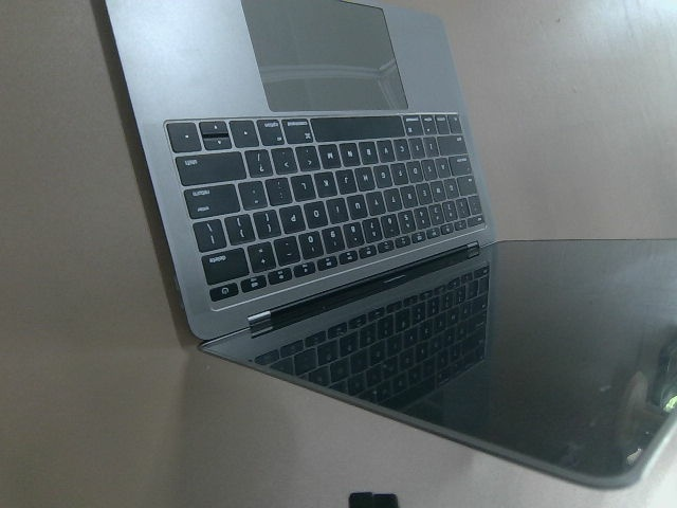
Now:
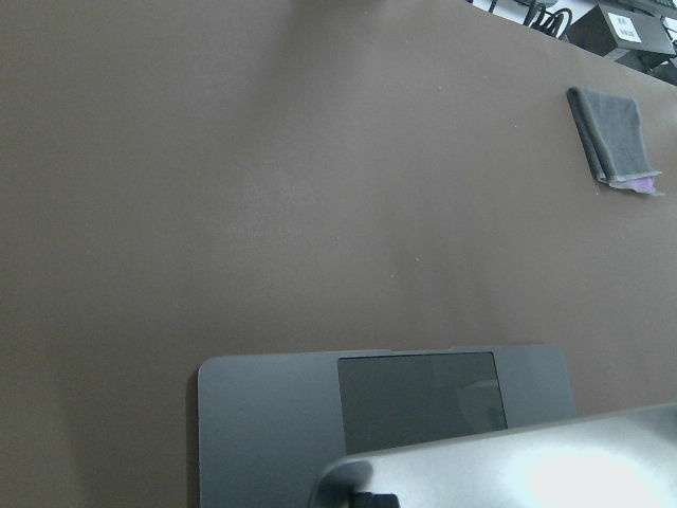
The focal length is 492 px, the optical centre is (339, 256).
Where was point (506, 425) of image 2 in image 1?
[399, 73]
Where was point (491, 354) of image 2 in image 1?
[381, 10]
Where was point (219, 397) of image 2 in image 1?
[126, 2]
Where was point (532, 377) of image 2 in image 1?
[419, 38]
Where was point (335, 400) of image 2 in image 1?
[242, 24]
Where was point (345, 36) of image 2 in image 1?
out of view
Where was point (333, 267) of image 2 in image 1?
out of view
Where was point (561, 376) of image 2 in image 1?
[444, 43]
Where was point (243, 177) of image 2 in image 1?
out of view
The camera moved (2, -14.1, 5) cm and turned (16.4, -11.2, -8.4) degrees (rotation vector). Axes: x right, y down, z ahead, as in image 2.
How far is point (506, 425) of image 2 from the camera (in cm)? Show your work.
Match in image 1: (399, 73)
Lens distortion: small
Without the rotation = (399, 73) rotated by (-16.4, 11.2, 8.4) degrees = (510, 234)
Parallax in y = 234 − 425 = -191 px
Pixels from centre = 234 − 256 = -22 px
Depth = (focal length × move down − pixels from centre × move ahead) ÷ parallax = (492 × (-14.1) − (-22) × 5) ÷ (-191) = (-6937.2 − (-110)) ÷ (-191) = -6827.2 ÷ (-191) = 35.7 cm
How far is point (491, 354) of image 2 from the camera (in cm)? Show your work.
Match in image 1: (381, 10)
Lens distortion: small
Without the rotation = (381, 10) rotated by (-16.4, 11.2, 8.4) degrees = (497, 176)
Parallax in y = 176 − 354 = -178 px
Pixels from centre = 176 − 256 = -80 px
Depth = (focal length × move down − pixels from centre × move ahead) ÷ parallax = (492 × (-14.1) − (-80) × 5) ÷ (-178) = (-6937.2 − (-400)) ÷ (-178) = -6537.2 ÷ (-178) = 36.7 cm
